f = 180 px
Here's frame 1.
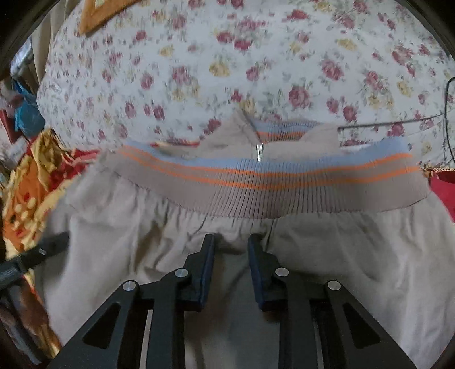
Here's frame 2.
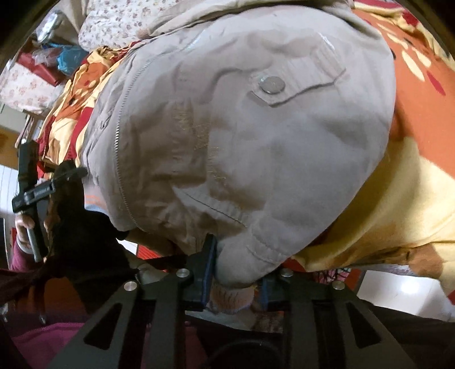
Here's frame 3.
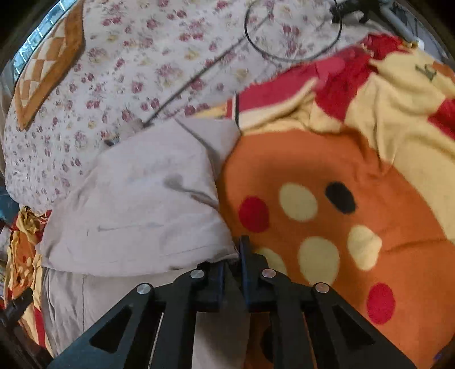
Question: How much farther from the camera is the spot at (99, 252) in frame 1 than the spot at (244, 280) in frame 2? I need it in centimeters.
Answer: 2.6

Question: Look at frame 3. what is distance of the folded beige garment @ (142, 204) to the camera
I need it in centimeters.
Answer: 13.7

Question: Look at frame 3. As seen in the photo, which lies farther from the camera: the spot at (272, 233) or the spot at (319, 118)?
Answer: spot at (319, 118)

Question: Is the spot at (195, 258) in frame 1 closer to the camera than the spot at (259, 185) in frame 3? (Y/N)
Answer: Y.

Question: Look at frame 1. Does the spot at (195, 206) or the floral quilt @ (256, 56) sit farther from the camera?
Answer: floral quilt @ (256, 56)

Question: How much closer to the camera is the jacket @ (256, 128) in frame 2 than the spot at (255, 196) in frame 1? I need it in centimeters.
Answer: 2.2

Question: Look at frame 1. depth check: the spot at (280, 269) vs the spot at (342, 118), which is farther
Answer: spot at (342, 118)

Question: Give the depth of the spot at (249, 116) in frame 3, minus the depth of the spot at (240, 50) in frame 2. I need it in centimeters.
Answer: 11.9

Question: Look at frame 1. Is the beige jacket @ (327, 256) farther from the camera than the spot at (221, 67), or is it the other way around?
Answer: spot at (221, 67)

